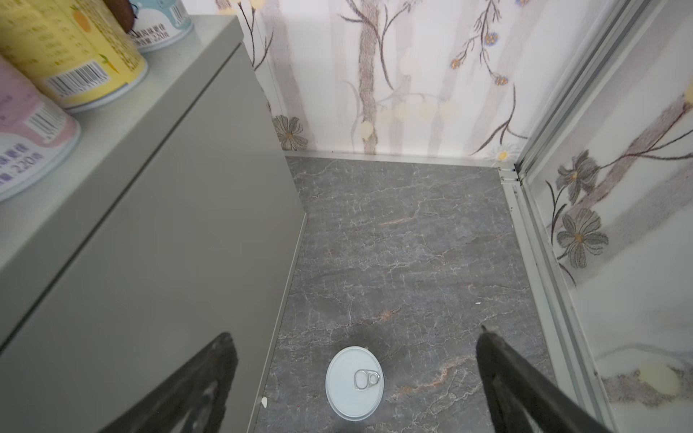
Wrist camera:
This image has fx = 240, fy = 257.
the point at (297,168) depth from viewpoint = 24 inches.
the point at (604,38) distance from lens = 16 inches.
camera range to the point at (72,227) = 5 inches.
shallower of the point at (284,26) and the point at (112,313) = The point at (112,313).
